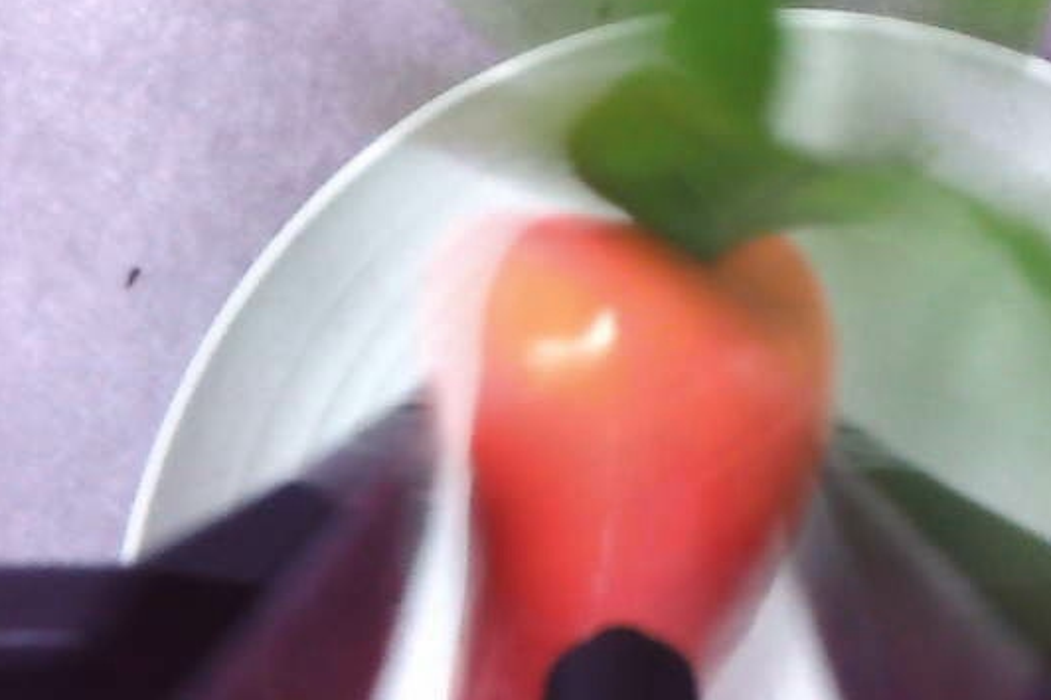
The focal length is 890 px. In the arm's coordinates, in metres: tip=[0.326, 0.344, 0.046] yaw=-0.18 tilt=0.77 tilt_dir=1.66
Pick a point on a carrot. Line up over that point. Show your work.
Carrot: at (631, 408)
Spot straight below the gripper: (605, 398)
Error right in the picture ≈ 0.010 m
Error up in the picture ≈ -0.006 m
Picture right, in the arm's axes = (cos(yaw), sin(yaw)) = (cos(-0.18), sin(-0.18)) = (0.984, -0.179)
Picture up, in the arm's axes = (-sin(yaw), cos(yaw)) = (0.179, 0.984)
Move = error right × picture right + error up × picture up = 0.010 × (0.984, -0.179) + (-0.006) × (0.179, 0.984) = (0.009, -0.008) m
Target = tip + move = (0.326, 0.344) + (0.009, -0.008) = (0.335, 0.336) m
Length of the move = √(0.009² + (-0.008)²) = 0.012 m
Lined up before the move (within 0.02 m)? 0.012 < 0.02, so yes
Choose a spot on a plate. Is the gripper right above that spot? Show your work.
Plate: at (293, 327)
Spot straight below the gripper: (605, 398)
Error right in the picture ≈ -0.075 m
Error up in the picture ≈ 0.023 m
Picture right, in the arm's axes = (cos(yaw), sin(yaw)) = (cos(-0.18), sin(-0.18)) = (0.984, -0.179)
Picture up, in the arm's axes = (-sin(yaw), cos(yaw)) = (0.179, 0.984)
Move = error right × picture right + error up × picture up = -0.075 × (0.984, -0.179) + 0.023 × (0.179, 0.984) = (-0.070, 0.036) m
Target = tip + move = (0.326, 0.344) + (-0.070, 0.036) = (0.256, 0.380) m
Length of the move = √((-0.070)² + 0.036²) = 0.079 m
Lined up (within 0.02 m)? 0.079 ≥ 0.02, so no
